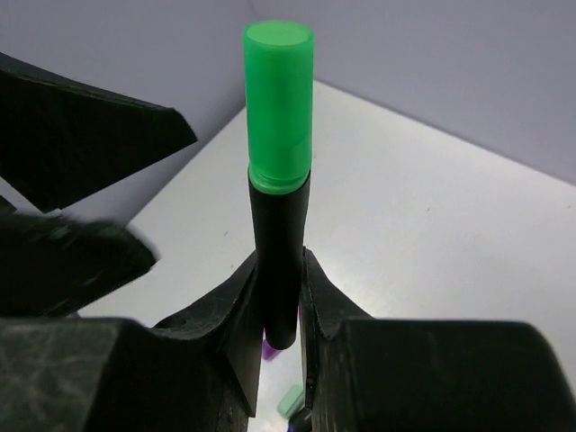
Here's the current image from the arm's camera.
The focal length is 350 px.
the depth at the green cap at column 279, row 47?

Approximately 6.6 centimetres.

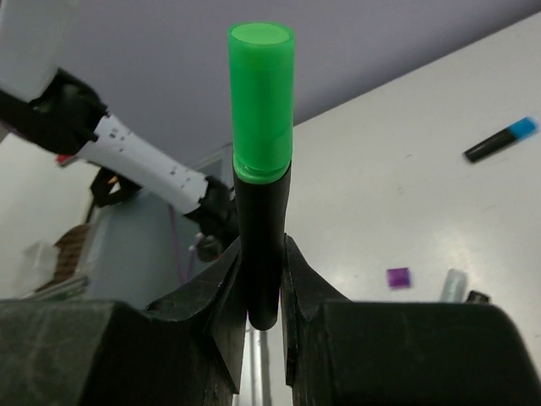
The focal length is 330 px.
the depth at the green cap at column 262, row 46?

Approximately 6.7 centimetres.

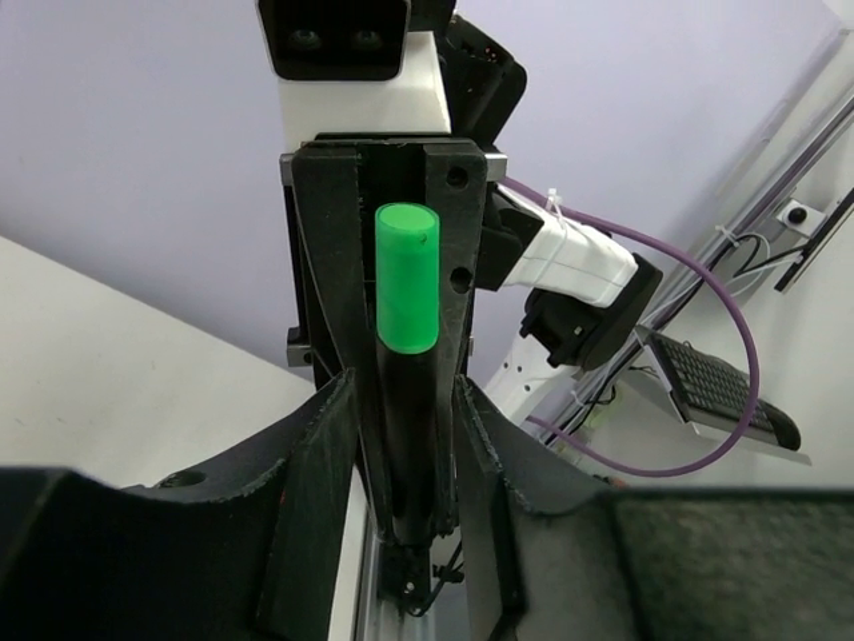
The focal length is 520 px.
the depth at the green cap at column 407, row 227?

Approximately 12.4 centimetres.

